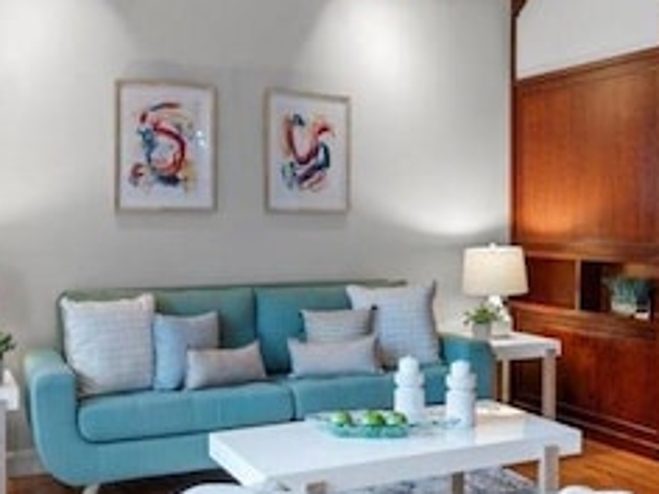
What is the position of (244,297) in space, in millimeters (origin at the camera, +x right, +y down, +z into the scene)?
(-423, 253, 4617)

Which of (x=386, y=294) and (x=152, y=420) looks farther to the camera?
(x=386, y=294)

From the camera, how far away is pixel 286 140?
4.98 m

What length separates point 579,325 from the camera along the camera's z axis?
5.02m

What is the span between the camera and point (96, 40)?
4577 mm

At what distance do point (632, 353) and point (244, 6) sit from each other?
2.83 meters

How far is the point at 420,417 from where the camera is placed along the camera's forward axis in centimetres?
342

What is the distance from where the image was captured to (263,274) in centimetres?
499

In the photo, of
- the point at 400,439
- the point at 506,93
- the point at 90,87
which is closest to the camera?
the point at 400,439

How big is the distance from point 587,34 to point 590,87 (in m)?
0.32

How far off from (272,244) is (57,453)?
5.68ft

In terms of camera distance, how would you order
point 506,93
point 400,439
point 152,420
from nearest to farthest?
point 400,439 < point 152,420 < point 506,93

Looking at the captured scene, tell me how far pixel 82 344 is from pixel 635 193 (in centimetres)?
289

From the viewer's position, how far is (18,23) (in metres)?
4.43

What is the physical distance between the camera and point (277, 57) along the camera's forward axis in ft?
16.3

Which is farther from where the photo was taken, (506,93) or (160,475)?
(506,93)

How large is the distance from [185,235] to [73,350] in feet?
3.36

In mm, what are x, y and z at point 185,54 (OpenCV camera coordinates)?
(-751, -1031, 4759)

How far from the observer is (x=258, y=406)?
3990 mm

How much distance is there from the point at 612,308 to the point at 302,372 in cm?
180

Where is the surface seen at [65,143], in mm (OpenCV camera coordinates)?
(-1304, -524, 4548)

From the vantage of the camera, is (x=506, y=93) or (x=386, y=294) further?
(x=506, y=93)

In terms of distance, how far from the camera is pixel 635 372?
15.1 ft
